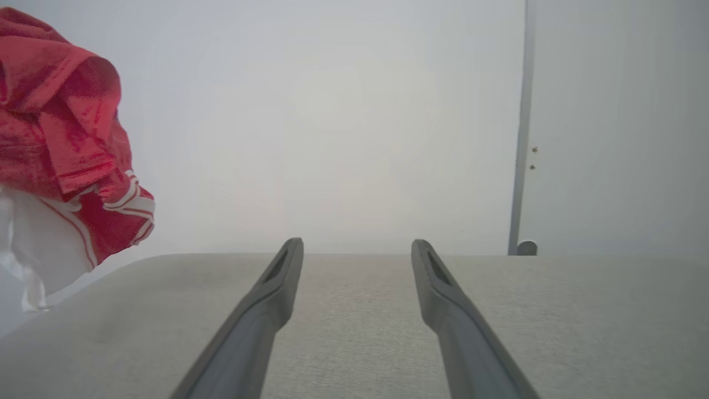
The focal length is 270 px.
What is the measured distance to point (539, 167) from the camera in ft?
1.936

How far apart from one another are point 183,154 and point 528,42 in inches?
31.31

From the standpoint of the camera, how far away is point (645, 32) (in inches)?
17.87

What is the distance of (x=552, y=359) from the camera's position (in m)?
0.227

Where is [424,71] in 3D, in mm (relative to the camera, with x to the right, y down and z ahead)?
(130, -283, 513)

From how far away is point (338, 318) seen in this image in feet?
1.008

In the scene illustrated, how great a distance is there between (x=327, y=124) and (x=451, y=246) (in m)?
0.395

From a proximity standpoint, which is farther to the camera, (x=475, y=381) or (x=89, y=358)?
(x=89, y=358)

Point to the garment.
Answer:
(61, 138)

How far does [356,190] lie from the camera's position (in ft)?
2.088

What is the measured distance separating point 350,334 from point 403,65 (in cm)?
48.6

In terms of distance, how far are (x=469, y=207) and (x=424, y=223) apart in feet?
0.342

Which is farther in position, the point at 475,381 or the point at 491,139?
the point at 491,139

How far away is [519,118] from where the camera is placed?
545 millimetres

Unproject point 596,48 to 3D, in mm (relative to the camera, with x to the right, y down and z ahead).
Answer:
(447, -320, 482)

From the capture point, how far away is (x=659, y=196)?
1.813ft

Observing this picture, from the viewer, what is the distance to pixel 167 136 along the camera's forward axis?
66.9 cm

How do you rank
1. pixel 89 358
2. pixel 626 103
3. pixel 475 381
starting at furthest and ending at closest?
pixel 626 103 > pixel 89 358 > pixel 475 381
